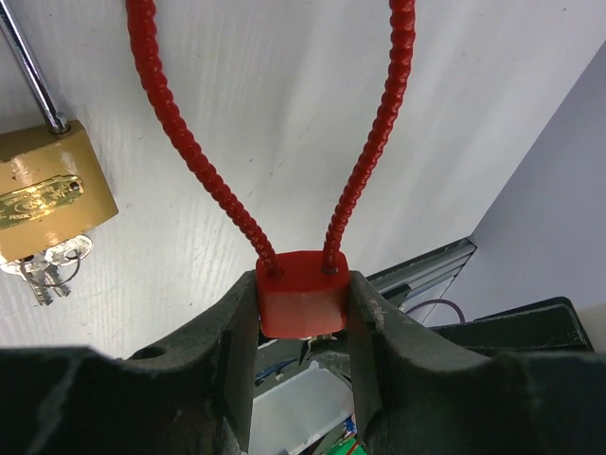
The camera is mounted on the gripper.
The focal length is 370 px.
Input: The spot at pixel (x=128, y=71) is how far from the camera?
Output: 146 millimetres.
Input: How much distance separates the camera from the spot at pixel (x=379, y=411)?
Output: 75 millimetres.
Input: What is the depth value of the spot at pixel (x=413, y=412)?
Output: 56 millimetres.
